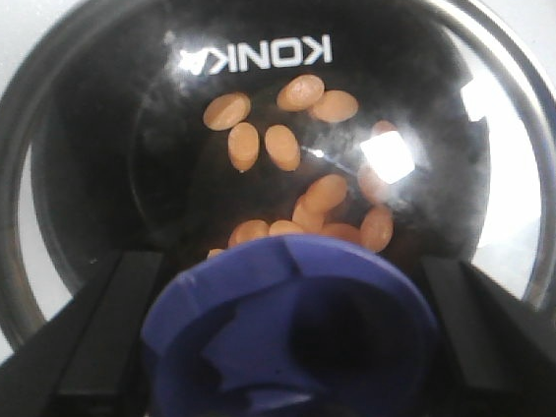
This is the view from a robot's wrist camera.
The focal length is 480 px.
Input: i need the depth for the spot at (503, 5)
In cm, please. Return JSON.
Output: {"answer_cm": 24.8}
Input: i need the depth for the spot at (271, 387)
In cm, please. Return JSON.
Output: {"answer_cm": 7.8}
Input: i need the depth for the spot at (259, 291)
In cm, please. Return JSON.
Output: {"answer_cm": 7.1}
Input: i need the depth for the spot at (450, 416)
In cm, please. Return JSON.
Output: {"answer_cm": 8.0}
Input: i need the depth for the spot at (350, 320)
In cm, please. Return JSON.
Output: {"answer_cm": 8.1}
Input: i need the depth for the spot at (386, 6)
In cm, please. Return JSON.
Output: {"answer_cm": 14.4}
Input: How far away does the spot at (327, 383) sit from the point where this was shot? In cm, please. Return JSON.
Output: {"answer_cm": 8.2}
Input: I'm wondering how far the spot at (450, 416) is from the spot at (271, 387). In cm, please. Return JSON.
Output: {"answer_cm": 3.0}
